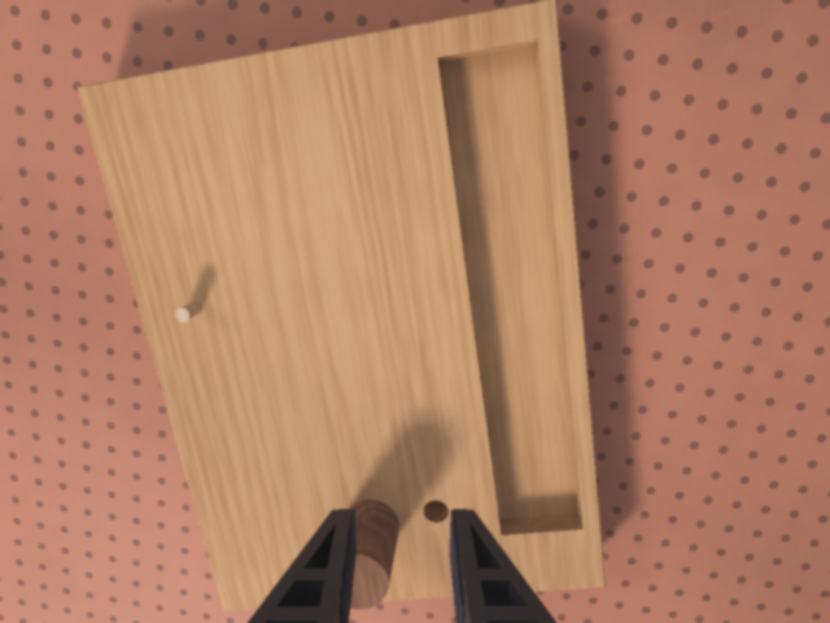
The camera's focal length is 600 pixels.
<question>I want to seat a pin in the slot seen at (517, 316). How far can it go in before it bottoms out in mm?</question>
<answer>10 millimeters</answer>
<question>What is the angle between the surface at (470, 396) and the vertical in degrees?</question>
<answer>90°</answer>
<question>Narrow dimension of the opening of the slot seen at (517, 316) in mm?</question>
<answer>30 millimeters</answer>
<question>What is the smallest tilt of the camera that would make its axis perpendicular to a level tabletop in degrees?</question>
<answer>17°</answer>
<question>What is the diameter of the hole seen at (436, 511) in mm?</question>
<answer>9 millimeters</answer>
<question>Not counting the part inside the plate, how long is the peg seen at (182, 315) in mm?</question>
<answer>10 millimeters</answer>
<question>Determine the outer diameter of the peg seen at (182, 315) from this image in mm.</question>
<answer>5 millimeters</answer>
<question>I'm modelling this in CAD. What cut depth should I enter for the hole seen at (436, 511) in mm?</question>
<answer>9 millimeters</answer>
